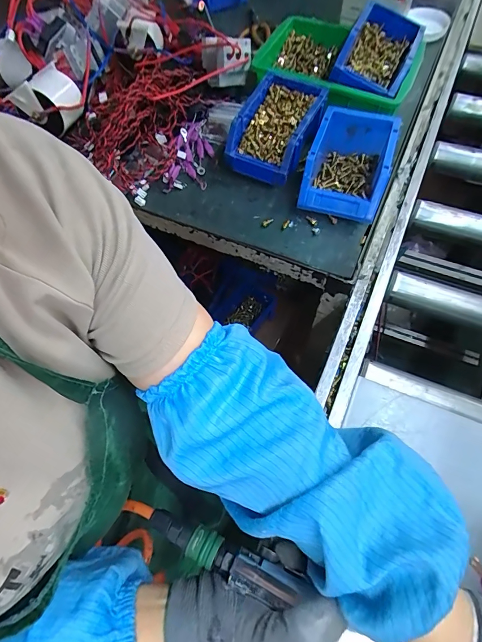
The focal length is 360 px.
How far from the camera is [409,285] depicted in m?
0.514

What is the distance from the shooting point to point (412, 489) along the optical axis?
0.243 metres

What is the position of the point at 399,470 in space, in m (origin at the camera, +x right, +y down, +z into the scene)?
(0.108, 0.102, 0.247)

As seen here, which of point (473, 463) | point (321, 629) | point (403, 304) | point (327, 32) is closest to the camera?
point (321, 629)

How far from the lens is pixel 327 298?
0.524m

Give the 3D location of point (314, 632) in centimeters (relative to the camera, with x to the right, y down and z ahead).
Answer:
(4.5, 19.2, 22.2)

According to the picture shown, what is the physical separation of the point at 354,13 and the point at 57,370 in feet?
2.283

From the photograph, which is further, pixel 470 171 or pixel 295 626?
pixel 470 171

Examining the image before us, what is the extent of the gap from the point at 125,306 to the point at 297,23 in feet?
2.230

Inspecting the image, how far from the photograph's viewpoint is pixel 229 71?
1.941 feet

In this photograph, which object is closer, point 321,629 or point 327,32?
point 321,629

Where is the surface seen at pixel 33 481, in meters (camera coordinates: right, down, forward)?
(-0.120, 0.093, 0.209)

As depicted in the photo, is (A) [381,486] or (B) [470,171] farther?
(B) [470,171]

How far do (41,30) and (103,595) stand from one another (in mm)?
765

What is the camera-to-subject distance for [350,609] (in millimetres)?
222

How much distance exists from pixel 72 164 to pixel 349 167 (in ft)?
1.493

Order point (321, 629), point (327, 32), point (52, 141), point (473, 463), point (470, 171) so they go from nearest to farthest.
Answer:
point (52, 141) → point (321, 629) → point (473, 463) → point (327, 32) → point (470, 171)

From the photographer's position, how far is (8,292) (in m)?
0.176

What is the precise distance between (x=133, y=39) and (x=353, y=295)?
58.4cm

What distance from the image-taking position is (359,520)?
9.04 inches

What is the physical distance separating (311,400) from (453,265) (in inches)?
29.98

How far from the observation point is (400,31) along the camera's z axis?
2.005 feet

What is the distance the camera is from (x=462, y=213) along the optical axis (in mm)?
577
